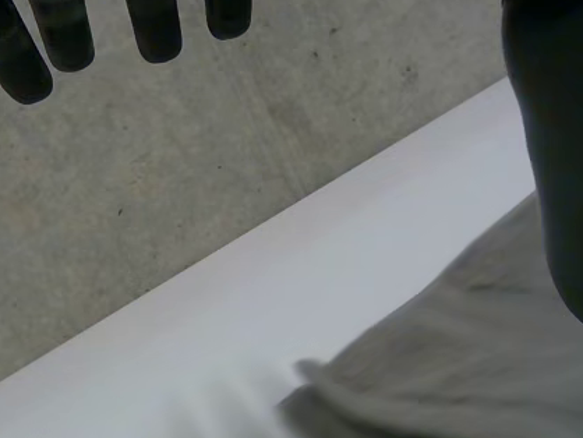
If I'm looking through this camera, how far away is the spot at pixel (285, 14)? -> Roughly 67.9 centimetres
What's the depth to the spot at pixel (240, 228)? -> Roughly 67.8 centimetres
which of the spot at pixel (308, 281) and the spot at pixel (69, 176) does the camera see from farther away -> The spot at pixel (69, 176)
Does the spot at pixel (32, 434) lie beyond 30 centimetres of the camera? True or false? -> True
